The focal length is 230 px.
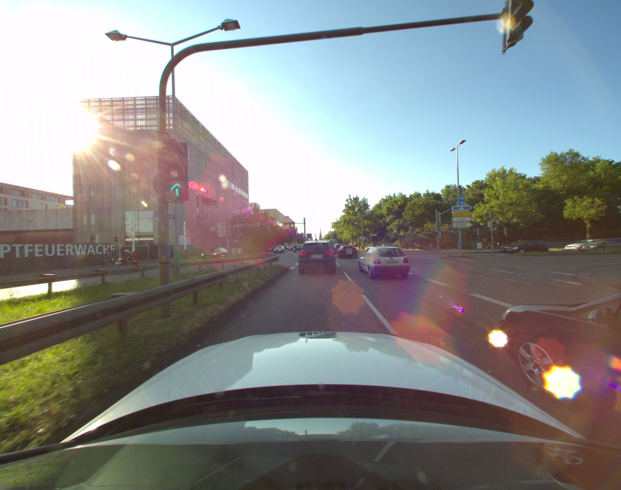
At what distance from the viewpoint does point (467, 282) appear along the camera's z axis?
28.9 feet

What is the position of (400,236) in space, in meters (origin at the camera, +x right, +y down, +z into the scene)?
(18.30, -1.50, 49.41)

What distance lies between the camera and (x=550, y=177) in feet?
138

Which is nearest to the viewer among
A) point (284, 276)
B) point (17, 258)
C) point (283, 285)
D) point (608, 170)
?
point (283, 285)

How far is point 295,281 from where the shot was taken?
32.5 ft

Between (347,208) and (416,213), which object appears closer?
(416,213)

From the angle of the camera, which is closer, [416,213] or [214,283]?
[214,283]

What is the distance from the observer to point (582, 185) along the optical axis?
1535 inches

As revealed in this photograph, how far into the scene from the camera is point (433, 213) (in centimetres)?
4700

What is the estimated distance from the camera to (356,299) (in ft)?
21.6

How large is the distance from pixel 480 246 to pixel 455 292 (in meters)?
33.3

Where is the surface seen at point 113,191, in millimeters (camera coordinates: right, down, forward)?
(-33911, -8764, 39188)

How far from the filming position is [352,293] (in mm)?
7457

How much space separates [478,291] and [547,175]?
5219 centimetres

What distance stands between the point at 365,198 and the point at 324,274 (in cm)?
4123

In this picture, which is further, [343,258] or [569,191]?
[569,191]

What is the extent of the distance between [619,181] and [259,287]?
69552 mm

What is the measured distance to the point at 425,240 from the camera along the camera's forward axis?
45529mm

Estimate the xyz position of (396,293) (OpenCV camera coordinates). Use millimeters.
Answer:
(2571, 1568, 7322)

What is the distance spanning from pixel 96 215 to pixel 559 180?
7877cm

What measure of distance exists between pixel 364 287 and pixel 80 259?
29.0m

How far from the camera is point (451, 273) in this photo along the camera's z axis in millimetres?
11344

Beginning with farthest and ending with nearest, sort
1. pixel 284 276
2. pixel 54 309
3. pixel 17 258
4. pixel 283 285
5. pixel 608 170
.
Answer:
pixel 608 170
pixel 17 258
pixel 284 276
pixel 283 285
pixel 54 309
